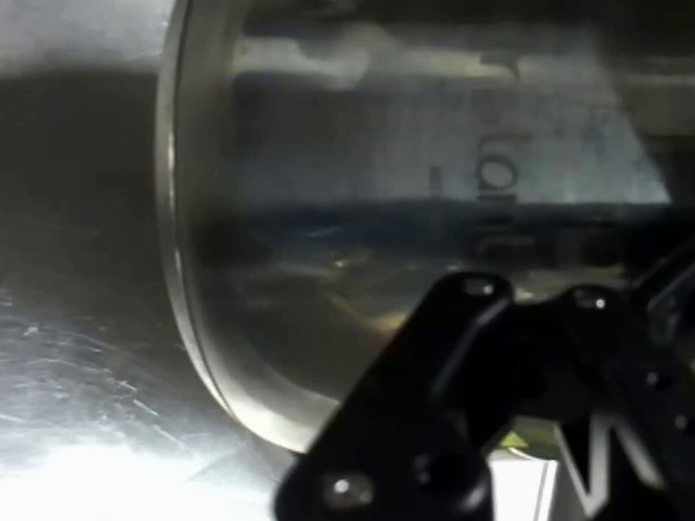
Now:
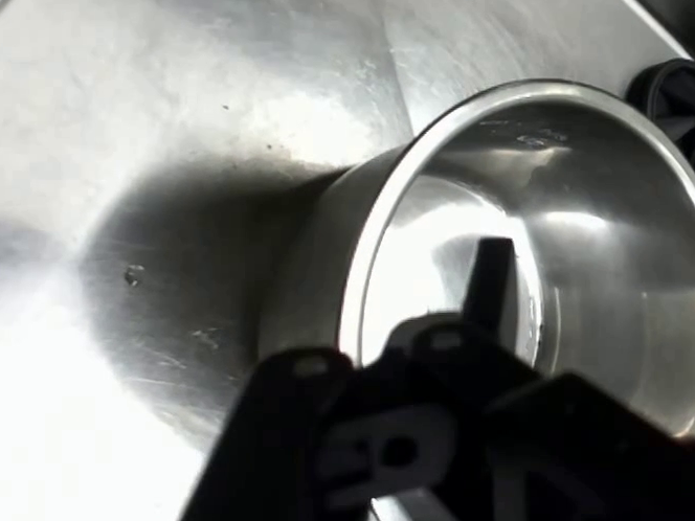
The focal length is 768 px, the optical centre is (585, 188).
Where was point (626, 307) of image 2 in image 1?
hidden
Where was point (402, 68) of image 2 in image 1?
hidden
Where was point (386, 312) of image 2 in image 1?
hidden
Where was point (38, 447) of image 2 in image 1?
out of view
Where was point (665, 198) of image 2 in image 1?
hidden
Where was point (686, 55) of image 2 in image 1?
hidden
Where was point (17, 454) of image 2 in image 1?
out of view
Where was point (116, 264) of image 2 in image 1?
out of view
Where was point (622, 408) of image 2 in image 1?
on the gripper
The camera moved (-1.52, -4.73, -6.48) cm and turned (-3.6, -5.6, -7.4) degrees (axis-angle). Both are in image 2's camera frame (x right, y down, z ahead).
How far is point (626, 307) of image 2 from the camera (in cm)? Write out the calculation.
Match in image 1: hidden, so can't triangulate
Estimated depth ≈ 39.7 cm
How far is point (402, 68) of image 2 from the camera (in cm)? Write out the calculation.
Match in image 1: hidden, so can't triangulate
Estimated depth ≈ 40.3 cm
